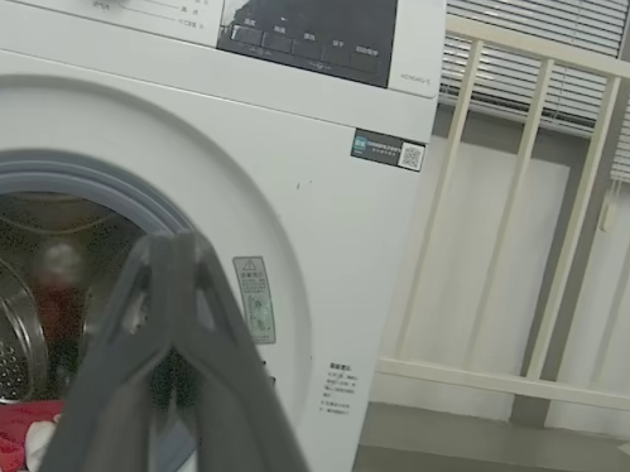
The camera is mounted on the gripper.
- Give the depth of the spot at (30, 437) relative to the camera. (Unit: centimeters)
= 57.4
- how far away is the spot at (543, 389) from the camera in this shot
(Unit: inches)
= 71.8
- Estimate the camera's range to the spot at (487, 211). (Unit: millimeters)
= 1793
